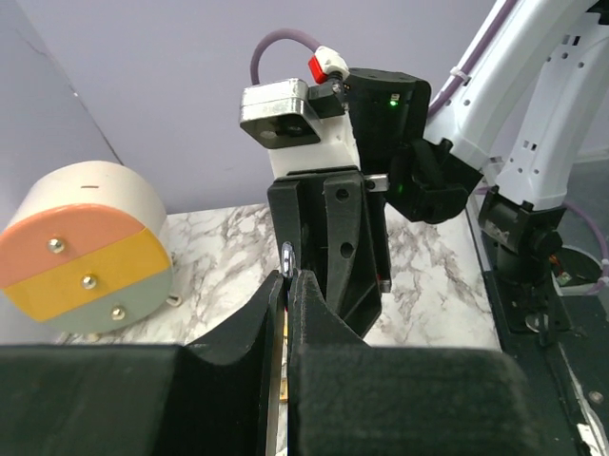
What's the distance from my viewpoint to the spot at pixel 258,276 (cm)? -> Approx. 66.9 cm
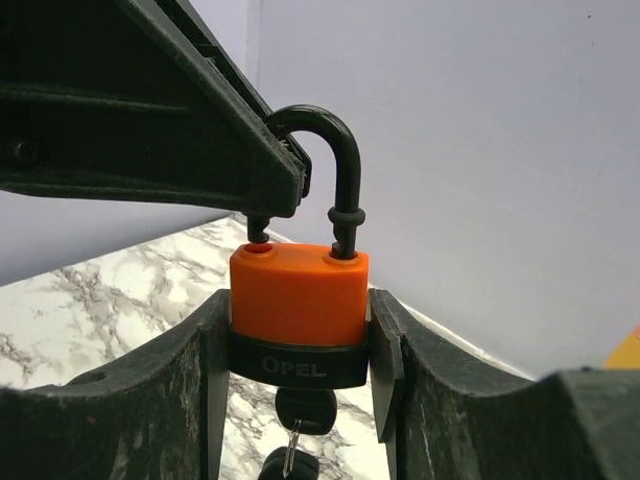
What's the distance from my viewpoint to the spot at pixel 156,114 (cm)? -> Approx. 10.2 cm
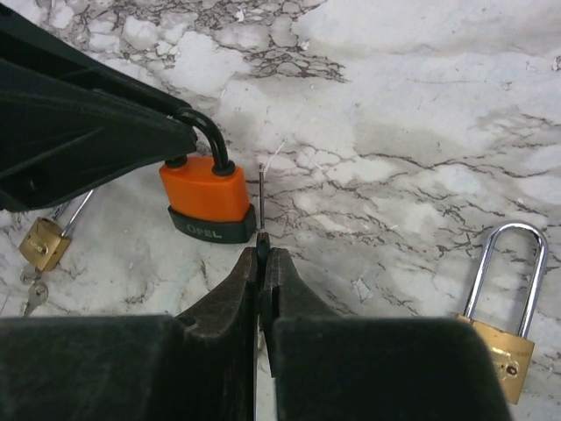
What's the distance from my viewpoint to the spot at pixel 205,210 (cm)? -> Approx. 17.2 cm
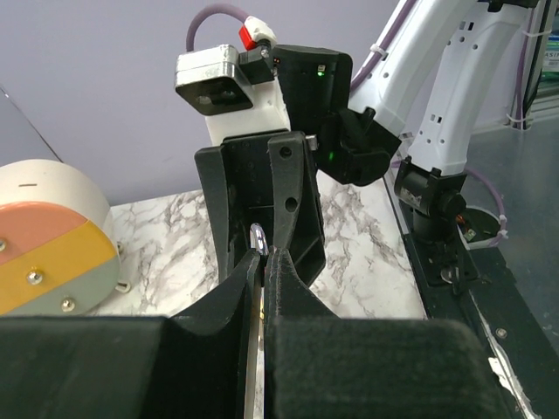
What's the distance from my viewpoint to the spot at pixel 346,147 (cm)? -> Approx. 32.7 cm
